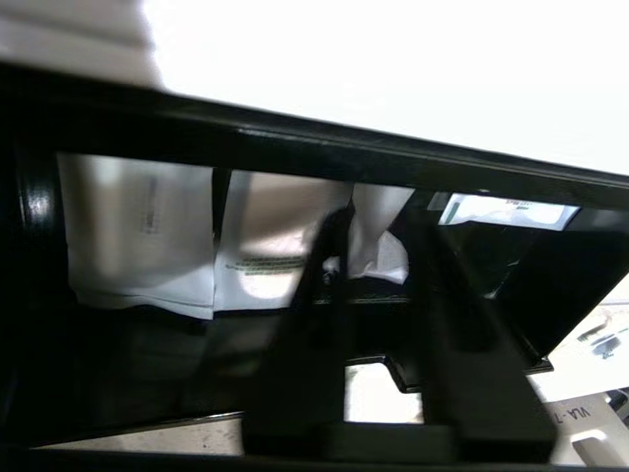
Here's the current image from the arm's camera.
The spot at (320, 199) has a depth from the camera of 13.4 centimetres.
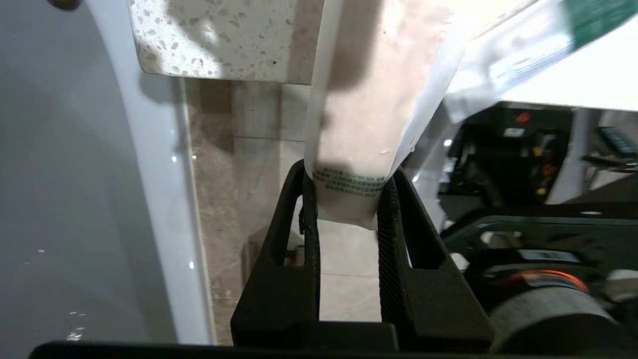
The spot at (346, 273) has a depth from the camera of 103.3 centimetres.
